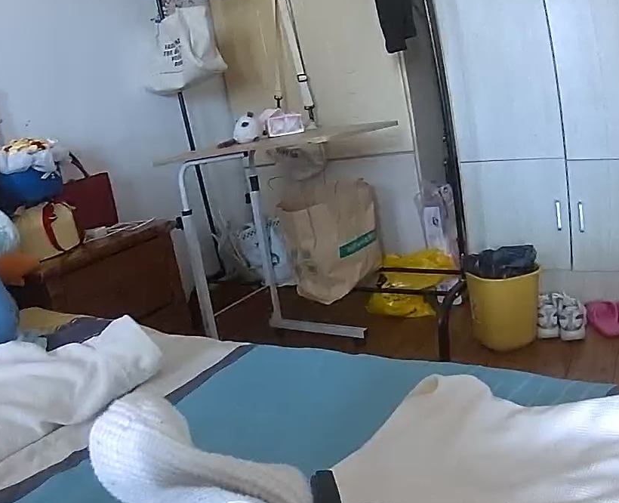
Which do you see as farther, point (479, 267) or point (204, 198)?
point (204, 198)

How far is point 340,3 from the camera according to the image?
1909mm

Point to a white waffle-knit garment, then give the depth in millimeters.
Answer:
(530, 462), 380 millimeters

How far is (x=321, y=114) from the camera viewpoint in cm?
207.7

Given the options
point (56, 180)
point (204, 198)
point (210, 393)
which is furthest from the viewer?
point (204, 198)

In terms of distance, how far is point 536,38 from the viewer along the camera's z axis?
5.115 feet

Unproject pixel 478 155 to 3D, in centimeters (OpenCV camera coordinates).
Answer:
(53.5, -31.9, 173.9)

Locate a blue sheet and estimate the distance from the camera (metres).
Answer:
(281, 409), 0.604 metres

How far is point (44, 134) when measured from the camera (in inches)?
63.20

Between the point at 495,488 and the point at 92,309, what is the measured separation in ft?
3.944

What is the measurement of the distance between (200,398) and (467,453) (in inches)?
14.45

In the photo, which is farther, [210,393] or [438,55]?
[438,55]

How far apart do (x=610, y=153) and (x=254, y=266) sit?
4.060ft

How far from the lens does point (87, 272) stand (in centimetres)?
133.7

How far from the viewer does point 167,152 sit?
2023mm

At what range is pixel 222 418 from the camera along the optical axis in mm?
605

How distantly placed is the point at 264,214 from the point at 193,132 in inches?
21.51

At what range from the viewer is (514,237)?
1.766 metres

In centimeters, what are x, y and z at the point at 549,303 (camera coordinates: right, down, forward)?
(73.2, 13.7, 160.9)
